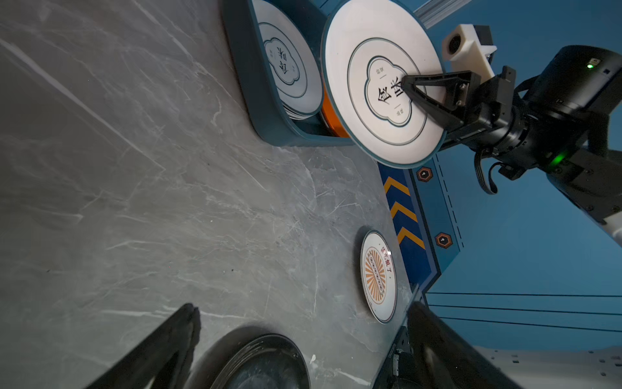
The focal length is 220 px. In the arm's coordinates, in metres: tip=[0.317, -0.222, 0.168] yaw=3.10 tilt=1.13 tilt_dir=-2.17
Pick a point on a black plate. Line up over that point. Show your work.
Black plate: pixel (269, 365)
Going straight down, the gripper lands at: (164, 305)
Error right in the image ≈ 0.114 m
Error up in the image ≈ -0.059 m
Image right, in the arm's axes = (cos(yaw), sin(yaw)) = (cos(3.10), sin(3.10)) = (-0.999, 0.042)
Image up, in the arm's axes = (-sin(yaw), cos(yaw)) = (-0.042, -0.999)
Move = error right × image right + error up × image up = 0.114 × (-0.999, 0.042) + (-0.059) × (-0.042, -0.999) = (-0.111, 0.064) m
Goal = tip + move = (0.317, -0.222) + (-0.111, 0.064) = (0.206, -0.158) m
Distance to move = √((-0.111)² + 0.064²) = 0.128 m
Lined up before moving (within 0.02 m)? 0.128 ≥ 0.02, so no
